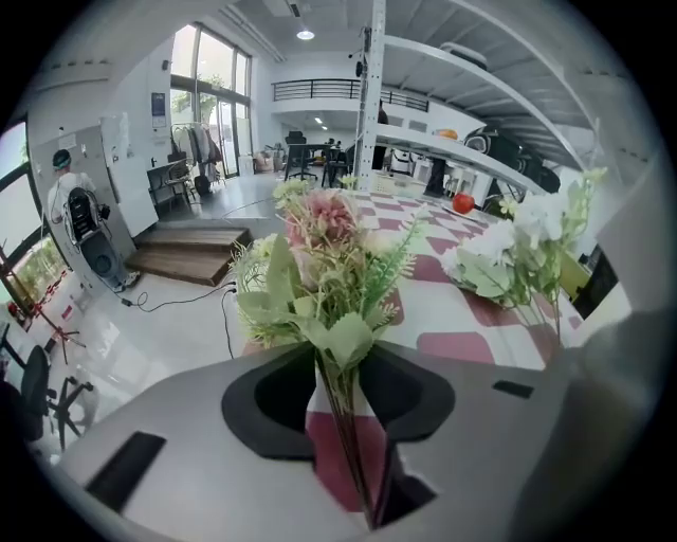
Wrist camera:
Question: Is the point at x=208, y=275 farther from the camera than the point at x=462, y=185?
Answer: no

Question: Which of the point at x=332, y=299 and the point at x=387, y=337 is at the greater distance from the camera?
Answer: The point at x=387, y=337 is further.

Question: Taking the point at x=285, y=276 as the reference, how far behind it is the point at x=452, y=274 in depth (centimetres)? Roughly is fine.
Answer: Roughly 8 cm farther from the camera.

Question: What's the z-distance of the point at x=479, y=289 from the camera (centimetres)? Roughly is fine.
Answer: Its depth is about 14 cm.

Question: Please give distance of the point at x=332, y=299 from the point at x=479, y=289. I need it in centimetres. Roughly is fine.
Answer: 17 cm

